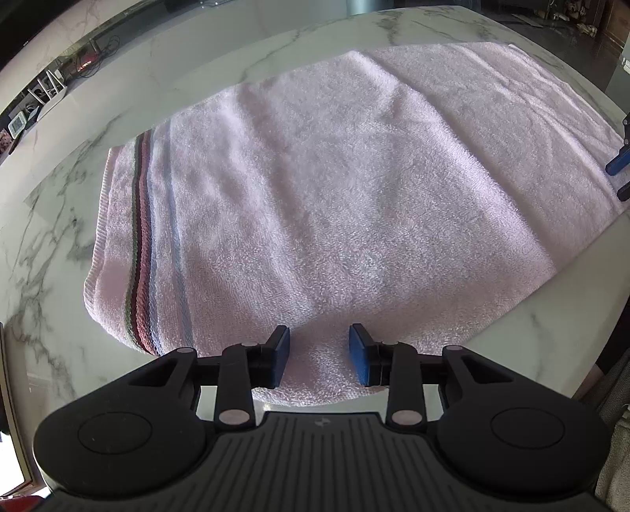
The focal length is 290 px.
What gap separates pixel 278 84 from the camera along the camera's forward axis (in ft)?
0.86

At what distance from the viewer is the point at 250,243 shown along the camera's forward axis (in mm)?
174

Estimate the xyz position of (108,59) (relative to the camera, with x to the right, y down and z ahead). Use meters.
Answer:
(-0.921, -0.880, 0.787)

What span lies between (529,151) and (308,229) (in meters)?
0.20

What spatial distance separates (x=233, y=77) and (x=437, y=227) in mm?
288

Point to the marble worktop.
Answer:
(47, 219)

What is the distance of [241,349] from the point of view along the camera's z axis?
97mm

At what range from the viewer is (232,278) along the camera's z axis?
0.17 meters

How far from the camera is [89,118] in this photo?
0.87 meters

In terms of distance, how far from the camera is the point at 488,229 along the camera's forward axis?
0.17 metres

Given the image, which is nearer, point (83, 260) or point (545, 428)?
point (545, 428)

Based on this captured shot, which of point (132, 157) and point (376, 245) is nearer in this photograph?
point (376, 245)

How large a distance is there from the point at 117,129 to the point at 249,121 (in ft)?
0.67

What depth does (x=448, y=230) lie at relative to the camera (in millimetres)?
168

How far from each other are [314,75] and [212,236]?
0.21 meters

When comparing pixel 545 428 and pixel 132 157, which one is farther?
pixel 132 157

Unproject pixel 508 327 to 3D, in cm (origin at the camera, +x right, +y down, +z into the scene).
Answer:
(10.9, 3.8, 14.2)

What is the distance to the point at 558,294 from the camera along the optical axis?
145 mm
